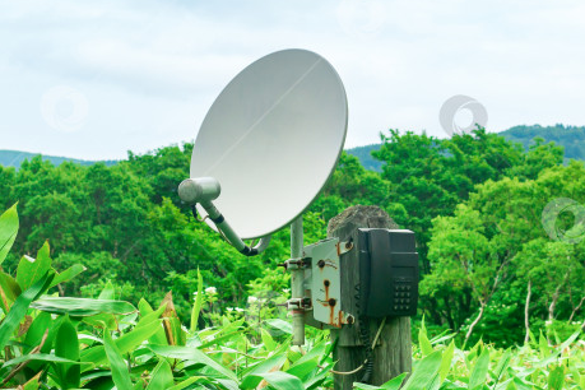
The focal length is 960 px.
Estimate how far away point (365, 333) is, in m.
1.81
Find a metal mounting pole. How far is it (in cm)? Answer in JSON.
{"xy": [297, 286], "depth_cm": 200.8}
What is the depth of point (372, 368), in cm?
181.3
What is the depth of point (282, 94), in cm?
280.9
